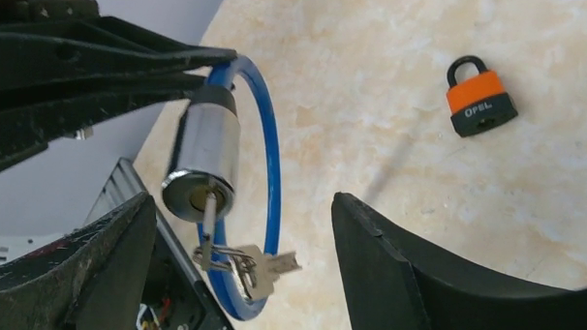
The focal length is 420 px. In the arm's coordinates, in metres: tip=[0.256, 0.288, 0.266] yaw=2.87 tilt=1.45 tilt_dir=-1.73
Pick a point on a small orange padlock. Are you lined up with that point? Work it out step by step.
Small orange padlock: pixel (479, 98)
Where the gripper would land if lowered straight down: (245, 200)
Error right in the image ~ 0.044 m
Error up in the image ~ 0.142 m
Image right, in the arm's axes = (cos(yaw), sin(yaw)) = (cos(2.87), sin(2.87)) = (-0.963, 0.268)
Image up, in the arm's axes = (-sin(yaw), cos(yaw)) = (-0.268, -0.963)
Move = error right * image right + error up * image up = 0.044 * (-0.963, 0.268) + 0.142 * (-0.268, -0.963) = (-0.080, -0.125) m
New position = tip + move = (0.256, 0.288) + (-0.080, -0.125) = (0.176, 0.163) m
Distance to move = sqrt((-0.080)**2 + (-0.125)**2) = 0.148 m
Lined up (within 0.02 m)? 0.148 >= 0.02, so no
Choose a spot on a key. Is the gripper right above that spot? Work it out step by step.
Key: pixel (210, 213)
Where the gripper would land if lowered straight down: (245, 200)
Error right in the image ~ 0.001 m
Error up in the image ~ -0.010 m
Image right, in the arm's axes = (cos(yaw), sin(yaw)) = (cos(2.87), sin(2.87)) = (-0.963, 0.268)
Image up, in the arm's axes = (-sin(yaw), cos(yaw)) = (-0.268, -0.963)
Move = error right * image right + error up * image up = 0.001 * (-0.963, 0.268) + (-0.010) * (-0.268, -0.963) = (0.002, 0.010) m
New position = tip + move = (0.256, 0.288) + (0.002, 0.010) = (0.258, 0.298) m
Distance to move = sqrt(0.002**2 + 0.010**2) = 0.010 m
Lined up (within 0.02 m)? 0.010 < 0.02, so yes
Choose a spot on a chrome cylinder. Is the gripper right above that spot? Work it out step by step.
Chrome cylinder: pixel (201, 163)
Where the gripper would land if lowered straight down: (245, 200)
Error right in the image ~ 0.003 m
Error up in the image ~ 0.004 m
Image right, in the arm's axes = (cos(yaw), sin(yaw)) = (cos(2.87), sin(2.87)) = (-0.963, 0.268)
Image up, in the arm's axes = (-sin(yaw), cos(yaw)) = (-0.268, -0.963)
Move = error right * image right + error up * image up = 0.003 * (-0.963, 0.268) + 0.004 * (-0.268, -0.963) = (-0.004, -0.003) m
New position = tip + move = (0.256, 0.288) + (-0.004, -0.003) = (0.252, 0.285) m
Distance to move = sqrt((-0.004)**2 + (-0.003)**2) = 0.005 m
Lined up (within 0.02 m)? 0.005 < 0.02, so yes
